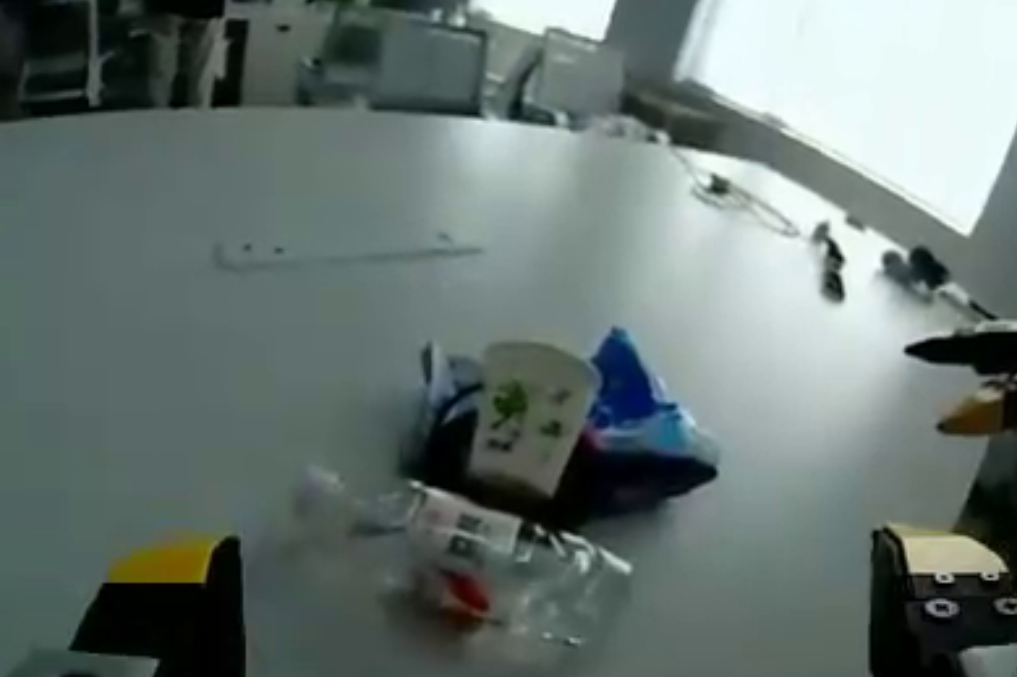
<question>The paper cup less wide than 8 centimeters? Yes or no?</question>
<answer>yes</answer>
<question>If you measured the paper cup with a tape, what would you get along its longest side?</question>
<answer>8.5 centimeters</answer>
